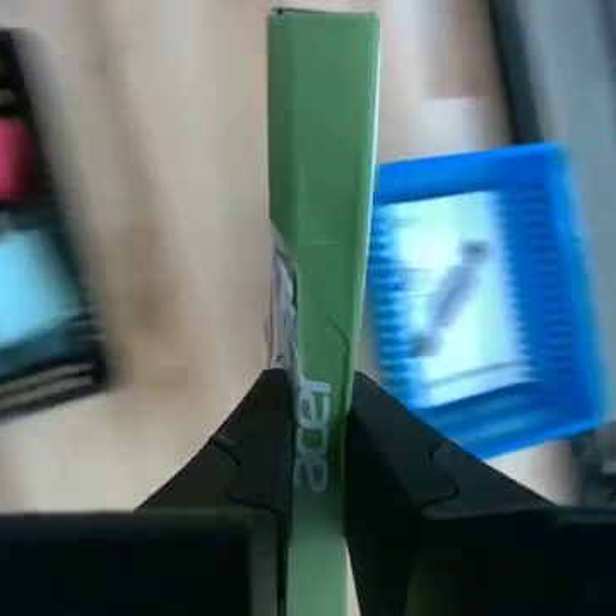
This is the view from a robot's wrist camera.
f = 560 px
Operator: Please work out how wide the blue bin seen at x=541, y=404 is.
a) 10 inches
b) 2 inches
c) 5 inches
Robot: c) 5 inches
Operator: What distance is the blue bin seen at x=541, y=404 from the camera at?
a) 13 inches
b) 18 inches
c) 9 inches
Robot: a) 13 inches
